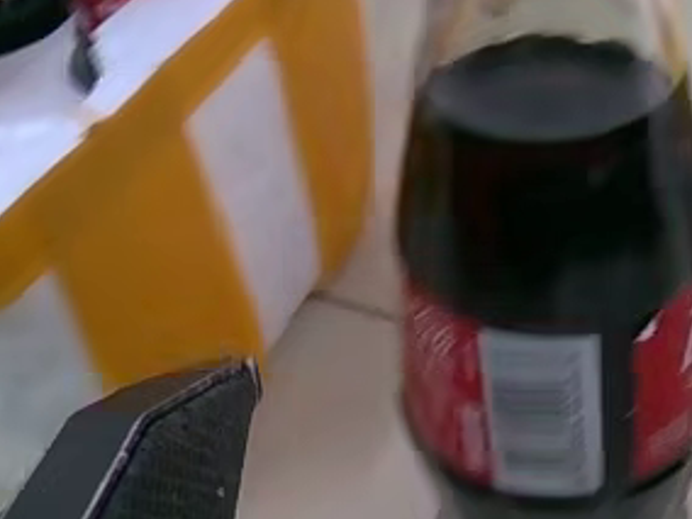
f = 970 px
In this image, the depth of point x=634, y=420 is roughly 146 millimetres.
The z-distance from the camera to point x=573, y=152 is 129 millimetres.
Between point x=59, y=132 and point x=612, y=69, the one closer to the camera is point x=612, y=69.
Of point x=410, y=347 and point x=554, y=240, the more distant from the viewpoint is point x=410, y=347.
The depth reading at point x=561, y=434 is 147 millimetres.
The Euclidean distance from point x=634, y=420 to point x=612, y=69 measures 55 millimetres.
